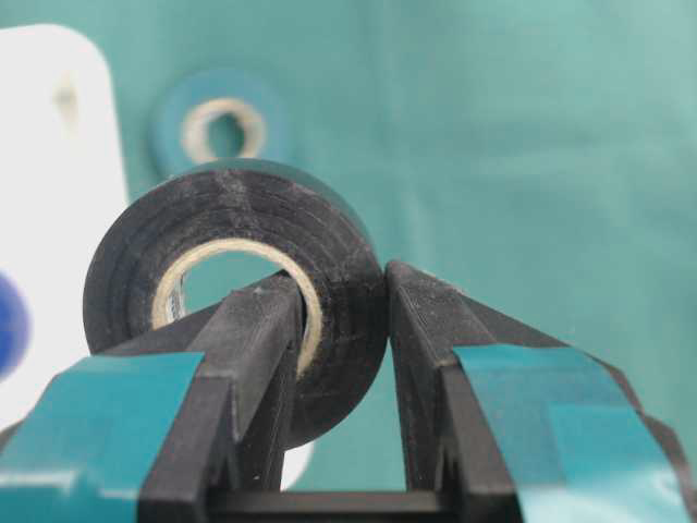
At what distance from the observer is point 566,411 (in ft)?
0.281

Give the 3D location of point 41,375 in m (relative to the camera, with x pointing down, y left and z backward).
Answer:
(0.068, 0.169, -0.393)

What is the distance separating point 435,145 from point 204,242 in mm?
271

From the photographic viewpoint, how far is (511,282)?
0.392 m

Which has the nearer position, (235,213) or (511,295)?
(235,213)

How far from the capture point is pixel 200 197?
5.52 inches

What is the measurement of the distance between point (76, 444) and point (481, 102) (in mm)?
353

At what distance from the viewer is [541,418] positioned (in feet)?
0.278

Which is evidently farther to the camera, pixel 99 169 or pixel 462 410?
pixel 99 169

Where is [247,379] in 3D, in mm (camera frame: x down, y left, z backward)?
(18, 13, -100)

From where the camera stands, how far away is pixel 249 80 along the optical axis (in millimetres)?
380

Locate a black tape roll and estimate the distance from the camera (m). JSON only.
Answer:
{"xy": [234, 229], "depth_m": 0.142}

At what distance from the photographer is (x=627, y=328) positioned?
39.1 centimetres

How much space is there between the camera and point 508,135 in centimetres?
39.4

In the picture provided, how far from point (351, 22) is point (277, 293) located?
0.976 feet

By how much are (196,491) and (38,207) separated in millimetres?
364

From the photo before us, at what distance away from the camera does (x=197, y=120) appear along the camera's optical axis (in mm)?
380
